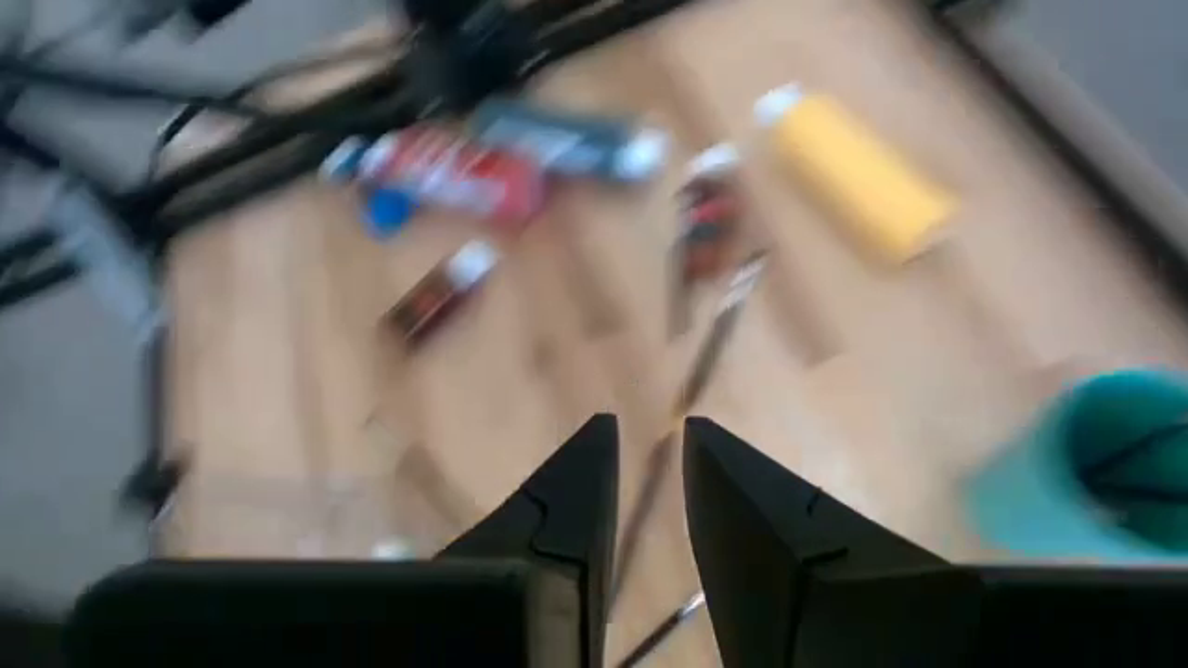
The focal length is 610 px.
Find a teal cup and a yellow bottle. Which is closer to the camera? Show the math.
Teal cup: at (1096, 466), depth: about 28.8 cm
Yellow bottle: at (854, 171), depth: about 41.2 cm
Depths: 28.8 < 41.2
Closer: teal cup
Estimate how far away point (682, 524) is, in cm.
39.0
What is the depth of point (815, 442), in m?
0.391
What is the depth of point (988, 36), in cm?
46.8
